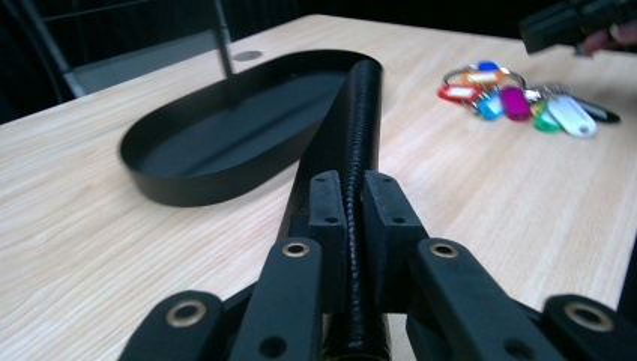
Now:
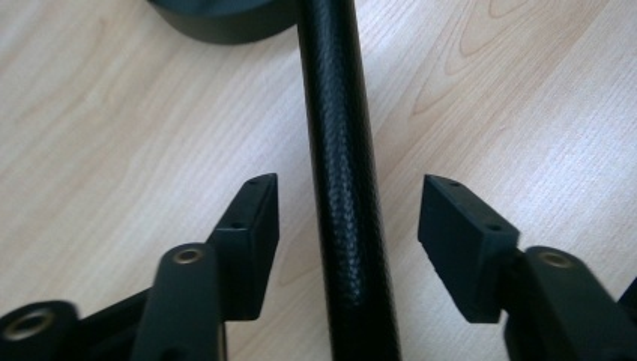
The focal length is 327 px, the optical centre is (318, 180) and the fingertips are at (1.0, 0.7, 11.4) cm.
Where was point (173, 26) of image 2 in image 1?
[141, 190]
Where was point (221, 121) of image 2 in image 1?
[147, 260]
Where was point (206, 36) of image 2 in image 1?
[166, 198]
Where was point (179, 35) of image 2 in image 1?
[143, 198]
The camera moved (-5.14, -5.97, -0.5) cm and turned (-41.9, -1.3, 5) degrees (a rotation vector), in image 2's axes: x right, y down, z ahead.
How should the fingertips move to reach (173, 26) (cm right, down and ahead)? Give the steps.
Match in image 1: (141, 190)
Lens distortion: small
Corrected for the turn = (141, 190) rotated by (41.9, 1.3, -5) degrees = (93, -70)
Parallax in y = -70 − 26 = -96 px
Pixels from centre = -70 − 180 = -250 px
Depth = (focal length × move down − pixels from centre × move ahead) ÷ parallax = (327 × (-5.97) − (-250) × (-0.5)) ÷ (-96) = (-1952.19 − 125) ÷ (-96) = -2077.19 ÷ (-96) = 21.6 cm
Right of the camera = (x − centre x) × depth ÷ focal length = (173 − 318) × 21.6 ÷ 327 = -9.6 cm
Down from the camera = (y − centre y) × depth ÷ focal length = (26 − 180) × 21.6 ÷ 327 = -10.2 cm
From the fingertips = (right, down, depth) − fingertips = (-9.6, -10.2, 21.6) − (1.0, 0.7, 11.4) = (-10.6, -10.9, 10.2) cm
Between the fingers? no
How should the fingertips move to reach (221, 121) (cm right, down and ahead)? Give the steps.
Match in image 1: (147, 260)
Lens distortion: small
Corrected for the turn = (147, 260) rotated by (41.9, 1.3, -5) degrees = (140, 23)
Parallax in y = 23 − 121 = -98 px
Pixels from centre = 23 − 180 = -157 px
Depth = (focal length × move down − pixels from centre × move ahead) ÷ parallax = (327 × (-5.97) − (-157) × (-0.5)) ÷ (-98) = (-1952.19 − 78.5) ÷ (-98) = -2030.69 ÷ (-98) = 20.7 cm
Right of the camera = (x − centre x) × depth ÷ focal length = (221 − 318) × 20.7 ÷ 327 = -6.1 cm
Down from the camera = (y − centre y) × depth ÷ focal length = (121 − 180) × 20.7 ÷ 327 = -3.7 cm
From the fingertips = (right, down, depth) − fingertips = (-6.1, -3.7, 20.7) − (1.0, 0.7, 11.4) = (-7.1, -4.4, 9.3) cm
Between the fingers? no
